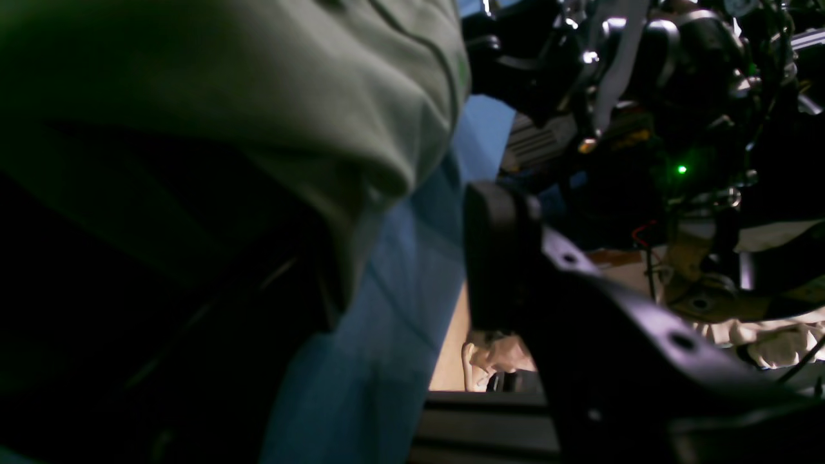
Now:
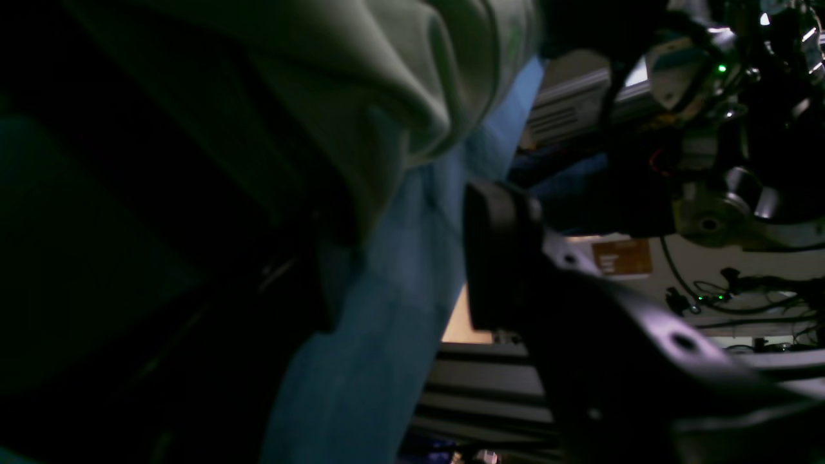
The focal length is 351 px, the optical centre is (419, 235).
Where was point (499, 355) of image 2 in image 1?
[487, 402]
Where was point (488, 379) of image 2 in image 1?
[478, 429]
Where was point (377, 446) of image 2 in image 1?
out of view
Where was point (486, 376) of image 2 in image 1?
[476, 426]
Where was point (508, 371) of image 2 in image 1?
[496, 419]
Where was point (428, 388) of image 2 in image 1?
[419, 441]
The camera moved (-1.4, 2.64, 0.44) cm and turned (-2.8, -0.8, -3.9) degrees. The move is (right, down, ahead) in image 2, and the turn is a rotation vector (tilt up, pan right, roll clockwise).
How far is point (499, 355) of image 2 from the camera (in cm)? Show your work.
In image 1: (487, 402)
Lens distortion: small
Without the rotation = (487, 402) rotated by (2.8, 0.8, 3.9) degrees = (480, 386)
Parallax in y = 386 - 355 = 31 px
Pixels from centre = 386 - 235 = 151 px
Depth = (focal length * move down - pixels from centre * move ahead) / parallax = (351 * 2.64 - 151 * 0.44) / 31 = (926.64 - 66.44) / 31 = 860.2 / 31 = 27.7 cm
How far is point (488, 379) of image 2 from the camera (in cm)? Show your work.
In image 1: (478, 429)
Lens distortion: small
Without the rotation = (478, 429) rotated by (2.8, 0.8, 3.9) degrees = (469, 411)
Parallax in y = 411 - 379 = 32 px
Pixels from centre = 411 - 235 = 176 px
Depth = (focal length * move down - pixels from centre * move ahead) / parallax = (351 * 2.64 - 176 * 0.44) / 32 = (926.64 - 77.44) / 32 = 849.2 / 32 = 26.5 cm
